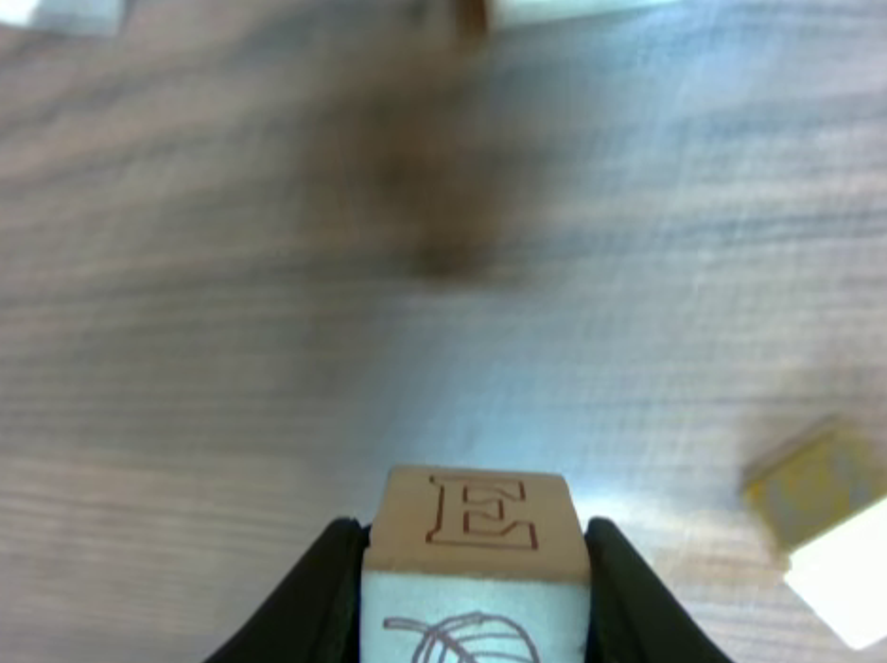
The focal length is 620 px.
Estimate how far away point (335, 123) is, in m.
0.131
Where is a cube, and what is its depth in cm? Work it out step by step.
Position in the image: (475, 588)
Edges: (364, 571), (589, 571)
Size in the image = 589 − 364 = 225 px
Actual size ≈ 2.9 cm
Depth = focal length × actual size / size in the image = 620 × 2.9 / 225 = 8.0 cm
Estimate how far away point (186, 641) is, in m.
0.197
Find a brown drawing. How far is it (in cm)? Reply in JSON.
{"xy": [479, 645], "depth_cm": 7.9}
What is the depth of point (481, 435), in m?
0.160
